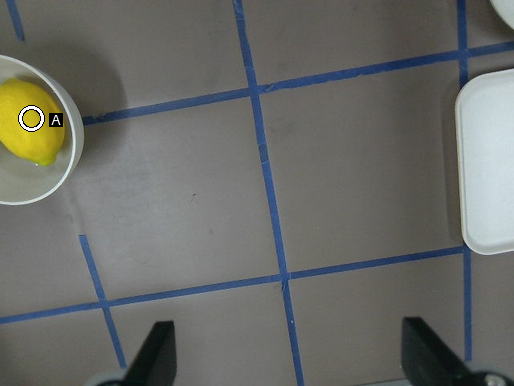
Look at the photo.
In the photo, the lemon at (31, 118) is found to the left of the gripper.
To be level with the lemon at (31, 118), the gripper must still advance 0.24 m.
